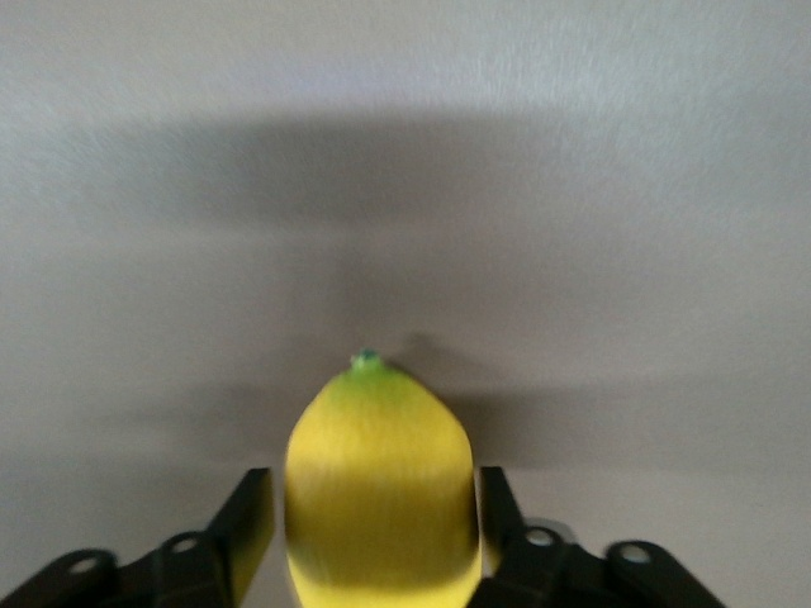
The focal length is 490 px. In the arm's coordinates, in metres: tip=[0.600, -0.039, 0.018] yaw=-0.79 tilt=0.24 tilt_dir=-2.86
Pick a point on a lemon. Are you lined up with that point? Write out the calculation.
Lemon: at (382, 528)
Where the gripper would land: (376, 484)
Offset right in the image ≈ 0.008 m
Offset up in the image ≈ 0.017 m (measured in the arm's xy plane; from this camera angle, the point appears below the landing spot)
Image right, in the arm's axes = (cos(yaw), sin(yaw)) = (cos(-0.79), sin(-0.79)) = (0.704, -0.710)
Image up, in the arm's axes = (-sin(yaw), cos(yaw)) = (0.710, 0.704)
Move = offset right × image right + offset up × image up = 0.008 × (0.704, -0.710) + 0.017 × (0.710, 0.704) = (0.018, 0.006) m
Target = tip + move = (0.600, -0.039) + (0.018, 0.006) = (0.618, -0.033) m
Length of the move = √(0.018² + 0.006²) = 0.019 m
Lined up (within 0.02 m)? 0.019 < 0.02, so yes
